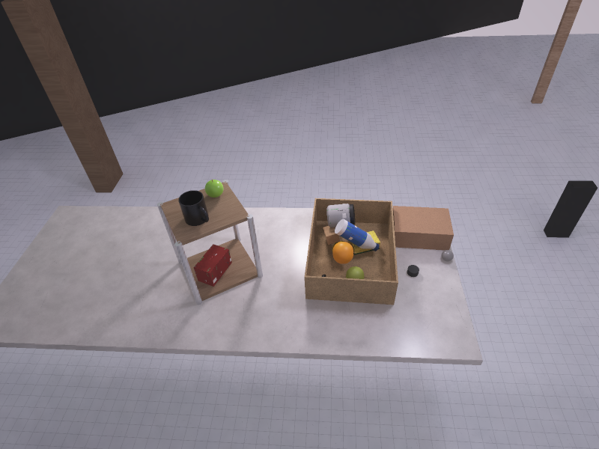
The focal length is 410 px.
- greater camera distance (the point at [264, 350], the jar at [340, 214]): jar at [340, 214]
- range to the box at [422, 227] (cm): 152
- the point at [201, 245] distance from lens (cm): 162
